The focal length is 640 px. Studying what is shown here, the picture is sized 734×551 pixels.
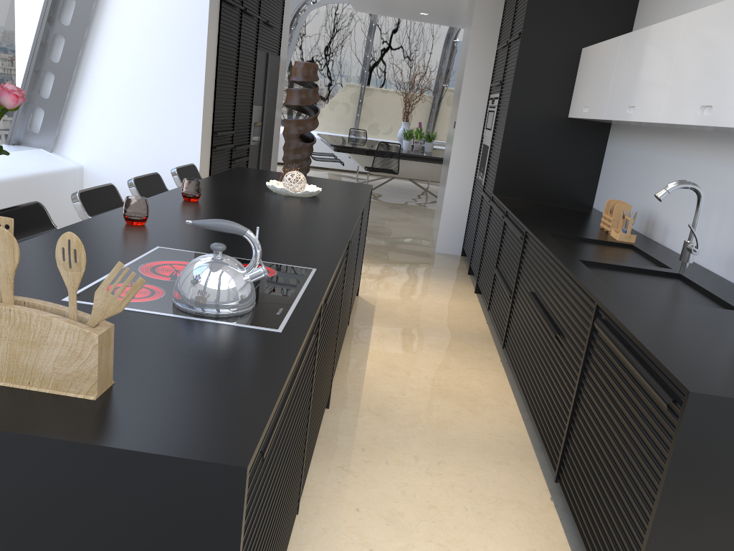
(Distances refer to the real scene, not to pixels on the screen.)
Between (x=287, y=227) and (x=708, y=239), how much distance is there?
2.11 meters

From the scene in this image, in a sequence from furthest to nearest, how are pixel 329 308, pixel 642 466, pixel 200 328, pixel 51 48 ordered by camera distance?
pixel 51 48, pixel 329 308, pixel 642 466, pixel 200 328

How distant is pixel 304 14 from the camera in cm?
1175

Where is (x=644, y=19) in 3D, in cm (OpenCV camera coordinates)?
(200, -185, 458)

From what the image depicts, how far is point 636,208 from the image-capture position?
4.22 metres

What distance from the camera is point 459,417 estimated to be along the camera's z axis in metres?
3.15

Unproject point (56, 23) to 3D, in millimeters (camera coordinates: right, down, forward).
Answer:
(-2395, -1942, 4899)

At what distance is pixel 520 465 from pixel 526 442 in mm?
225

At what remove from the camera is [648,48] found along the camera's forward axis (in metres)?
3.47

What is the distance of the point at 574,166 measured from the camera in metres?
5.07

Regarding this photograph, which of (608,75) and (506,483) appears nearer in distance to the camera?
(506,483)

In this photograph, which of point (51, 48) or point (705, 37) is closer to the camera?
point (705, 37)

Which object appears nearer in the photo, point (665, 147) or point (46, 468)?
point (46, 468)

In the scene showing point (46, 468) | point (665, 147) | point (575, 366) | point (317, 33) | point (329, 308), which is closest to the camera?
point (46, 468)

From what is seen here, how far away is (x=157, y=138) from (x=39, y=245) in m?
3.32

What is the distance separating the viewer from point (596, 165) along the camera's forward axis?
506 cm

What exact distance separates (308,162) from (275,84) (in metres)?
1.48

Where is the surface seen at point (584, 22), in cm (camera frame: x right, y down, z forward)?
(164, -191, 480)

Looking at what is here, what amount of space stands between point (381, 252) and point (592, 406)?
4.28 m

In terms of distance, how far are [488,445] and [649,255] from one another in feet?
4.41

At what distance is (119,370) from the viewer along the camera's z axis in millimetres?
1271

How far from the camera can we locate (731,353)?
6.22 ft

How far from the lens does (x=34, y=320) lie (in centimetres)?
112
